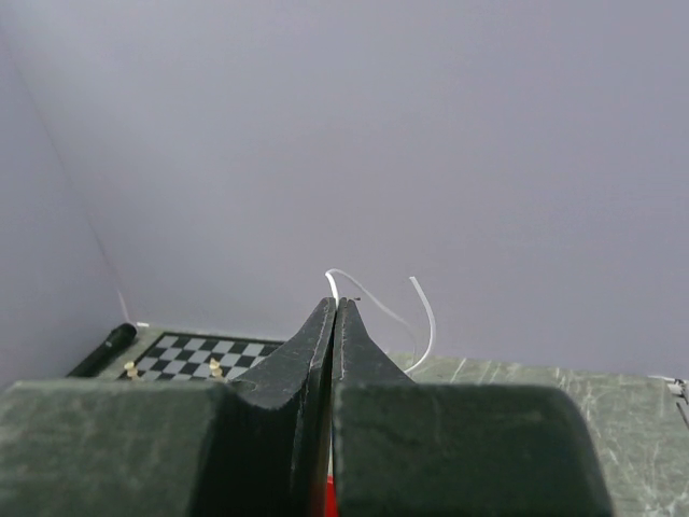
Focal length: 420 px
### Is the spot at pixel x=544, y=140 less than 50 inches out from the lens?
Yes

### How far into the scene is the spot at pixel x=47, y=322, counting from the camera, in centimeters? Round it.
87

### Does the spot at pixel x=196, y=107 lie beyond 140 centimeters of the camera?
No

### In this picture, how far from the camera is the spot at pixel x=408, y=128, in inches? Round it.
26

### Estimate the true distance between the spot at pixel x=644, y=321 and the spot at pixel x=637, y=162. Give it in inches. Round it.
11

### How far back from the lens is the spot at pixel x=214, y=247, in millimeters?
873

